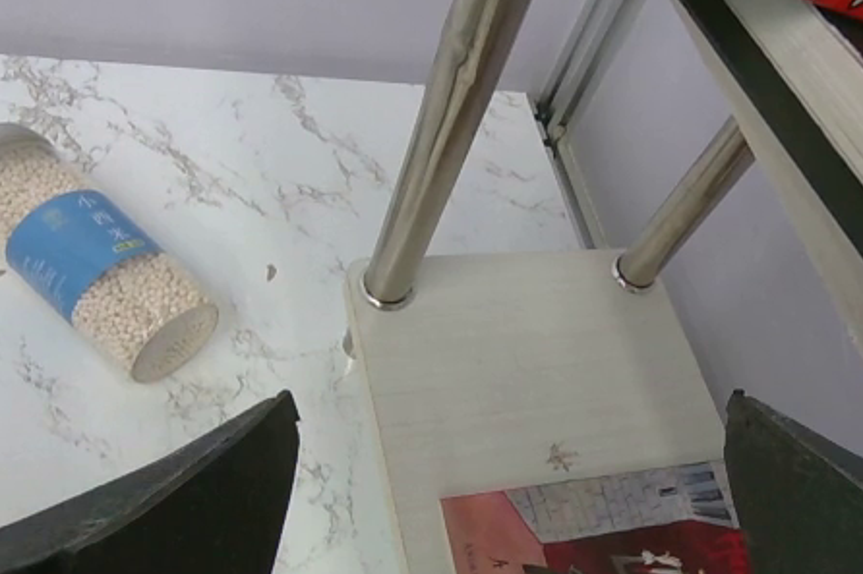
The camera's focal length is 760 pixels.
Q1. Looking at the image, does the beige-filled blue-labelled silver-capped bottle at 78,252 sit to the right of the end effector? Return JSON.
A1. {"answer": false}

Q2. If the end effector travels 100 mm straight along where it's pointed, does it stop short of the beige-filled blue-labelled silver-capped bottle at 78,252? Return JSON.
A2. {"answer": true}

